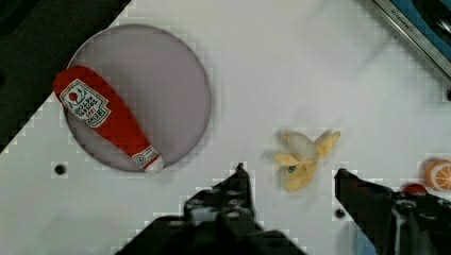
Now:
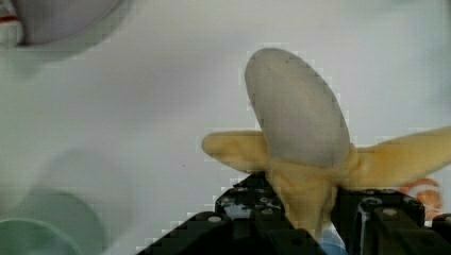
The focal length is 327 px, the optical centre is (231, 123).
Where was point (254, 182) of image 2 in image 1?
on the gripper
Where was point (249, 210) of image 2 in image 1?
on the gripper
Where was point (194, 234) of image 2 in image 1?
on the gripper
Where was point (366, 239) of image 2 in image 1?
on the gripper
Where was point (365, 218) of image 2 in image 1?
on the gripper
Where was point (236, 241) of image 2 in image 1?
on the gripper
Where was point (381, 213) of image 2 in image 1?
on the gripper
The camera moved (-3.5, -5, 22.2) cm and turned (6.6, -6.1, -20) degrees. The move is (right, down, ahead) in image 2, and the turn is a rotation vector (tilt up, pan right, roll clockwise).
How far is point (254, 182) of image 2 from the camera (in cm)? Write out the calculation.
Same point in image 1: it moves with the camera, so can't triangulate
Estimated depth ~ 14.4 cm
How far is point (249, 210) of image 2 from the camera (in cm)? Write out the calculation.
Same point in image 1: it moves with the camera, so can't triangulate
Estimated depth ~ 11.5 cm
